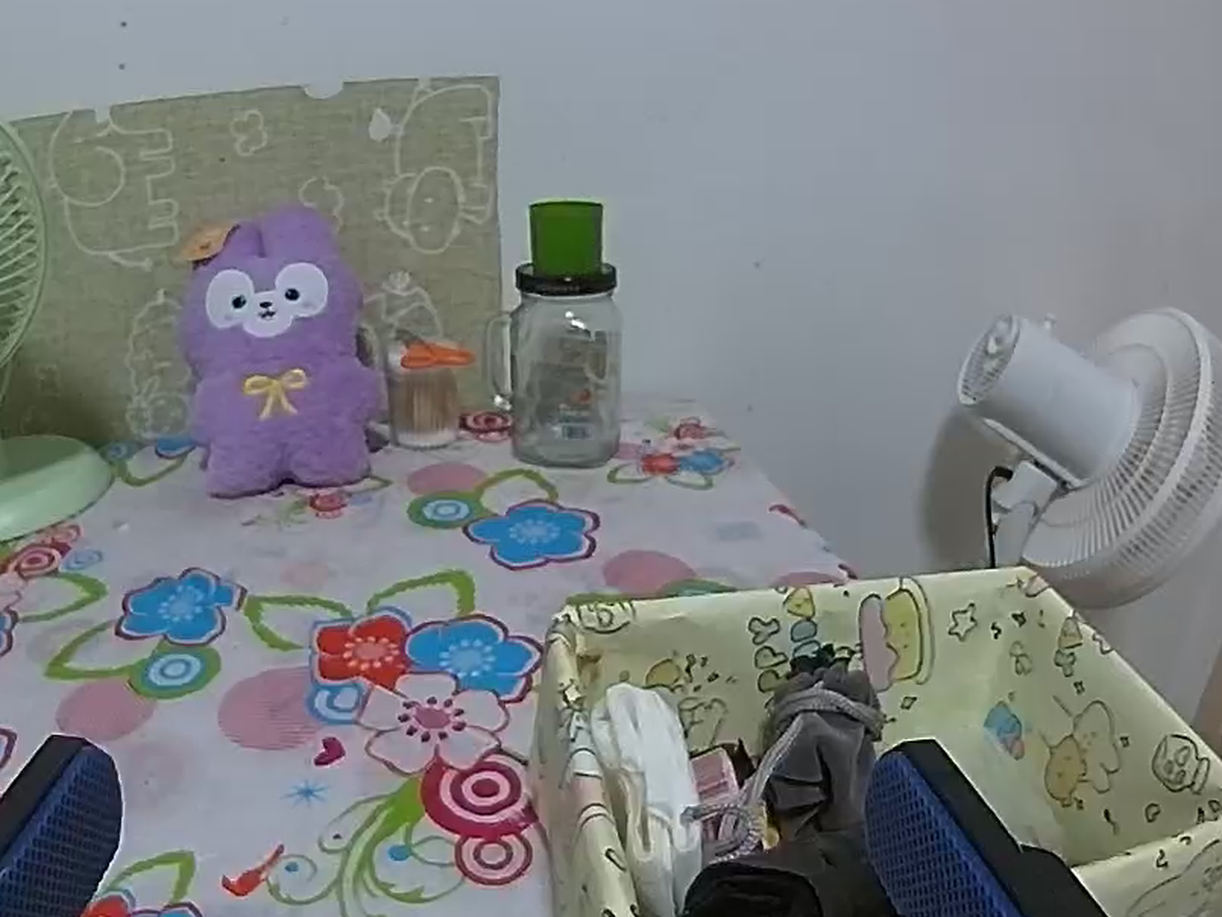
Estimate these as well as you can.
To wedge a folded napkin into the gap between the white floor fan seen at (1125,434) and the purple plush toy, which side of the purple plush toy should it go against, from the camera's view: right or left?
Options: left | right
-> right
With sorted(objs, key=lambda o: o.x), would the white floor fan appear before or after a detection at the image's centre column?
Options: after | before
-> after
